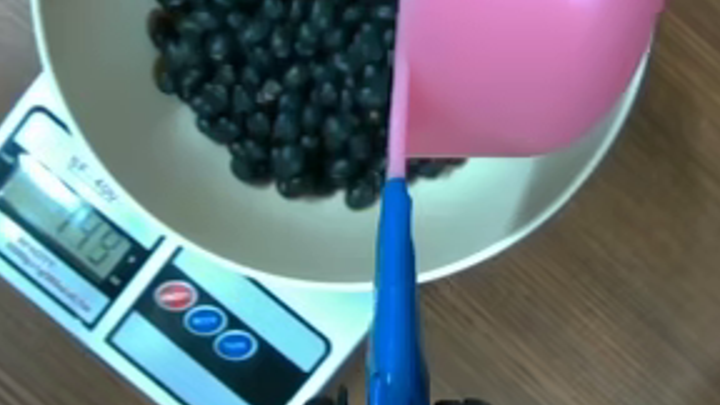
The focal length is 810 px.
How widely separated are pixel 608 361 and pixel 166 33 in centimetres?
20.9

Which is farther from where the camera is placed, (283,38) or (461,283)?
(461,283)

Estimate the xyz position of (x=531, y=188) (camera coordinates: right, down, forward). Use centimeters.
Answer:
(5.0, -0.4, 23.3)

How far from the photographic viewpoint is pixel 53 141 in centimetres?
30.1

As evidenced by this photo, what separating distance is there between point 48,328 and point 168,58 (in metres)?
0.132

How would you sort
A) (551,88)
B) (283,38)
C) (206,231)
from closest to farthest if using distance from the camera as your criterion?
1. (551,88)
2. (206,231)
3. (283,38)

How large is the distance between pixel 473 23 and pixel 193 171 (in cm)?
16.8

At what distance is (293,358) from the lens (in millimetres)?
304

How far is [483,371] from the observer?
0.325 meters

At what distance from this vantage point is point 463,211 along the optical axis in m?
0.251

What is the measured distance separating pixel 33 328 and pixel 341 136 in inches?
6.16

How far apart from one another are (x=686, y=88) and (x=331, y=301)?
162 mm

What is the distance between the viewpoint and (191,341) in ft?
1.011

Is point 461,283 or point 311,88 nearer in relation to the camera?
point 311,88

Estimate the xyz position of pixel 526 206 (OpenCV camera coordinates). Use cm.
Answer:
(4.7, 0.1, 22.6)

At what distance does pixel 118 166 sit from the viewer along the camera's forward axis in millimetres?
226

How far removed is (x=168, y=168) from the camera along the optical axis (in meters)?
0.248

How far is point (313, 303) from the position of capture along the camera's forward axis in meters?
0.301

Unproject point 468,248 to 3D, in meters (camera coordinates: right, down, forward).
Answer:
(0.030, 0.012, 0.222)

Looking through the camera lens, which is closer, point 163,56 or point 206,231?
point 206,231

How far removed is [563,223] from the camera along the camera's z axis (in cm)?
31.8

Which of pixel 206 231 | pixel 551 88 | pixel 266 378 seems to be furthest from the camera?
pixel 266 378

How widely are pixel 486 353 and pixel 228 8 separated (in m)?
0.166
